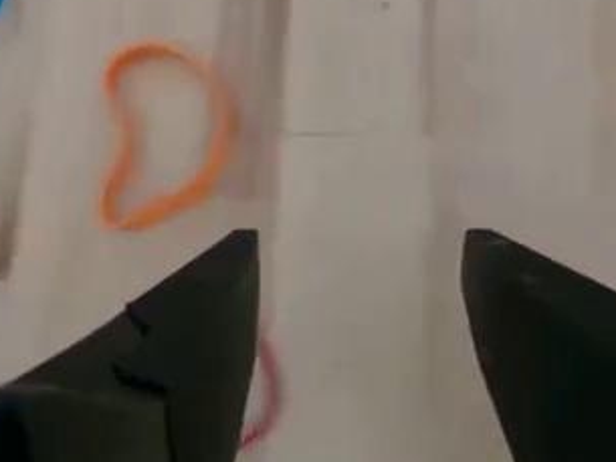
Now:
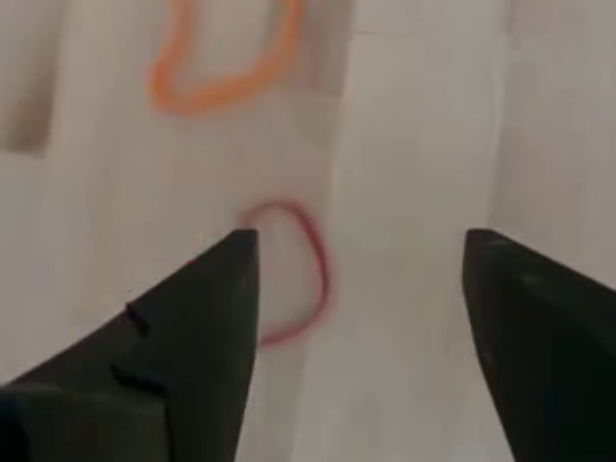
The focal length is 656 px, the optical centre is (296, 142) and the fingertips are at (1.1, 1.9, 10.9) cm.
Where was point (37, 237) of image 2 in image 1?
[0, 362]
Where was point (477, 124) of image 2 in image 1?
[408, 219]
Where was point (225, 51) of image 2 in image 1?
[168, 166]
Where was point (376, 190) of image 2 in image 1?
[318, 292]
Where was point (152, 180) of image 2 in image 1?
[105, 296]
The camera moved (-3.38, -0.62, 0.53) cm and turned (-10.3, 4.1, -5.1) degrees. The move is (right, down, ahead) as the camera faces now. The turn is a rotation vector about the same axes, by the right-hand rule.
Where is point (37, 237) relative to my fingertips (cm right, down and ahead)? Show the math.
Match in image 1: (0, 362)
Lens distortion: small
Corrected for the turn = (0, 362) rotated by (10.3, -4.1, 5.1) degrees = (-59, 214)
Shift in x = -59 - 37 = -96 px
Pixels from centre = -59 - 296 = -355 px
Depth = (focal length · move right - pixels from centre · move ahead) / shift = (656 · (-3.38) - (-355) · 0.53) / (-96) = (-2217.28 - (-188.15)) / (-96) = -2029.13 / (-96) = 21.1 cm
Right of the camera = (x - centre x) · depth / focal length = (37 - 296) · 21.1 / 656 = -8.3 cm
Down from the camera = (y - centre y) · depth / focal length = (237 - 142) · 21.1 / 656 = 3.1 cm
From the fingertips = (right, down, depth) - fingertips = (-8.3, 3.1, 21.1) - (1.1, 1.9, 10.9) = (-9.4, 1.2, 10.2) cm
Would closing now pinch that exact spot? no
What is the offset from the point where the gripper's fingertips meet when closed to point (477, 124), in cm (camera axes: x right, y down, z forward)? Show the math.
Match in image 1: (408, 219)
Lens distortion: small
Corrected for the turn = (408, 219) rotated by (10.3, -4.1, 5.1) degrees = (358, 108)
Shift in x = 358 - 477 = -119 px
Pixels from centre = 358 - 296 = 62 px
Depth = (focal length · move right - pixels from centre · move ahead) / shift = (656 · (-3.38) - 62 · 0.53) / (-119) = (-2217.28 - 32.86) / (-119) = -2250.14 / (-119) = 18.9 cm
Right of the camera = (x - centre x) · depth / focal length = (477 - 296) · 18.9 / 656 = 5.2 cm
Down from the camera = (y - centre y) · depth / focal length = (124 - 142) · 18.9 / 656 = -0.5 cm
From the fingertips = (right, down, depth) - fingertips = (5.2, -0.5, 18.9) - (1.1, 1.9, 10.9) = (4.1, -2.4, 8.0) cm
Would closing now pinch that exact spot? no
